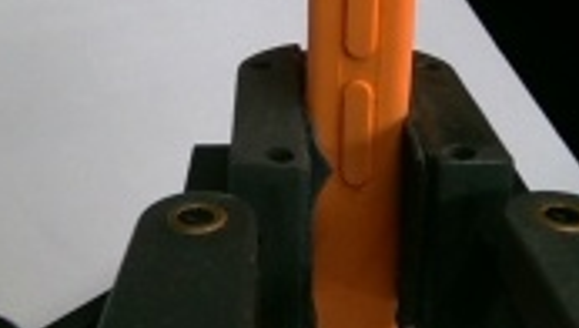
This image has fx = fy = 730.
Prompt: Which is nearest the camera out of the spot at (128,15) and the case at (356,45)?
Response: the case at (356,45)

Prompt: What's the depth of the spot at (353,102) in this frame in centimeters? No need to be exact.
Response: approx. 9 cm

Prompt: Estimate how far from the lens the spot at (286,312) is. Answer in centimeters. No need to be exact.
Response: approx. 9 cm

